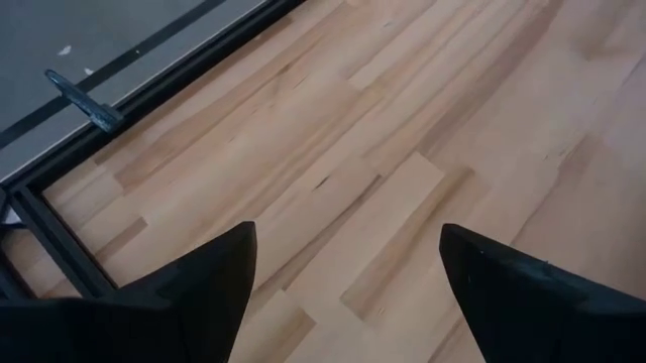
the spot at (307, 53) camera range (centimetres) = 42
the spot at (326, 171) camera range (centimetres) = 36
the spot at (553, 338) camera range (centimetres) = 6
